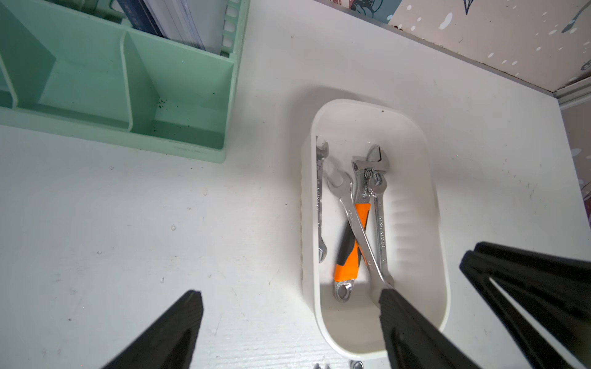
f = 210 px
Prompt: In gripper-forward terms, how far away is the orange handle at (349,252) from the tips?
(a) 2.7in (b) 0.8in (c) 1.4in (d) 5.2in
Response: (d)

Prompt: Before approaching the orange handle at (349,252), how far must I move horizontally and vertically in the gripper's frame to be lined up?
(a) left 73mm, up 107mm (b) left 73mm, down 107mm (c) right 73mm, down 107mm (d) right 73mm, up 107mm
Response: (c)

